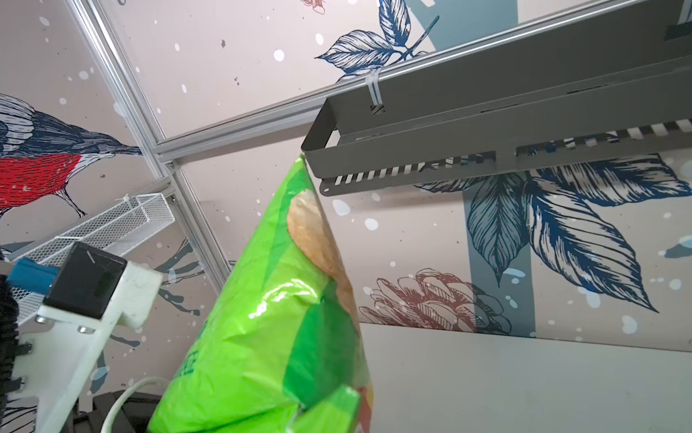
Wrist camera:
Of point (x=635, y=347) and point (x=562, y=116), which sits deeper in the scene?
It would be point (x=635, y=347).
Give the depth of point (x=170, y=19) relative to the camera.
It's roughly 51 cm from the lens.
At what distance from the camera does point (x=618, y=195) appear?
I'd say 43 cm.
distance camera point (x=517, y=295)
That's 53 cm.
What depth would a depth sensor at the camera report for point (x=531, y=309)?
Somewhere near 53 cm.
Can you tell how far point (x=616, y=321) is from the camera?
Maybe 49 cm.
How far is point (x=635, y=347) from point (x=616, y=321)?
~4 cm
